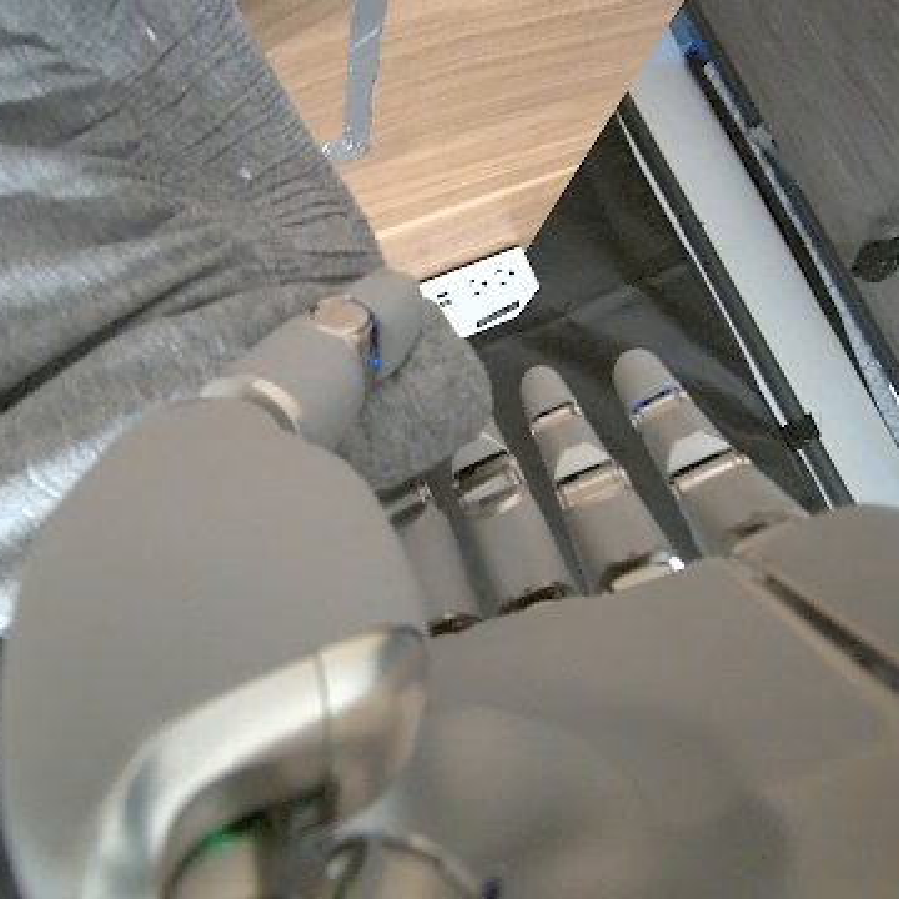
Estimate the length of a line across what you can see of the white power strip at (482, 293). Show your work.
True size ≈ 6.0 cm
Edges: (471, 263), (494, 323)
Size in pixels = √((494 − 471)² + (323 − 263)²) = 64 px
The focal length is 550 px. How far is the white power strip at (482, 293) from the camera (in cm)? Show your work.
Depth = focal length × true size / size in pixels = 550 × 6.0 / 64 = 51.6 cm
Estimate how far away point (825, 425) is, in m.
1.315
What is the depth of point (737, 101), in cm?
137.8
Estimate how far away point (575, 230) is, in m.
0.608
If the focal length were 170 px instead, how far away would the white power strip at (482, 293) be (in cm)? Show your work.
Depth = focal length × true size / size in pixels = 170 × 6.0 / 64 = 15.9 cm
